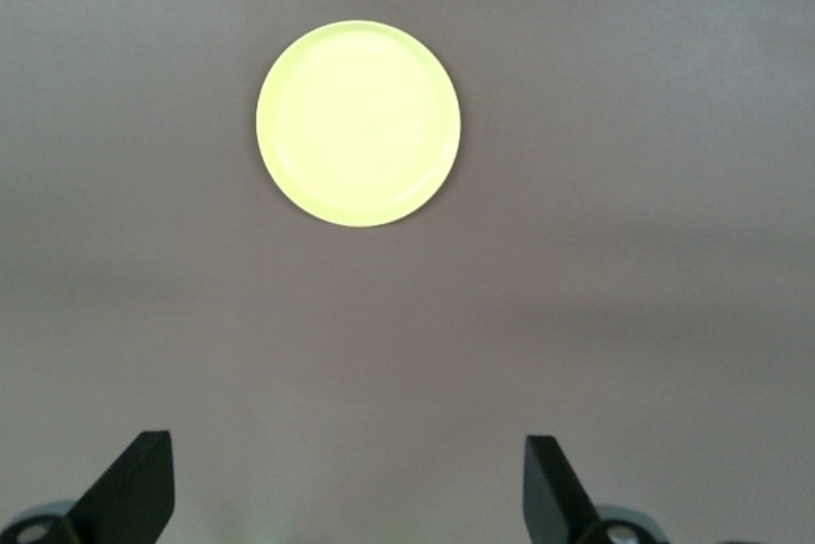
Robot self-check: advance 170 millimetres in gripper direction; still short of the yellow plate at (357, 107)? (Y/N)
Y.

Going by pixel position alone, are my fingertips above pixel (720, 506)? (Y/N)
Y.

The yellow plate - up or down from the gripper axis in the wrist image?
Up.

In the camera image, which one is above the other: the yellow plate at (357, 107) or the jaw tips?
The yellow plate at (357, 107).

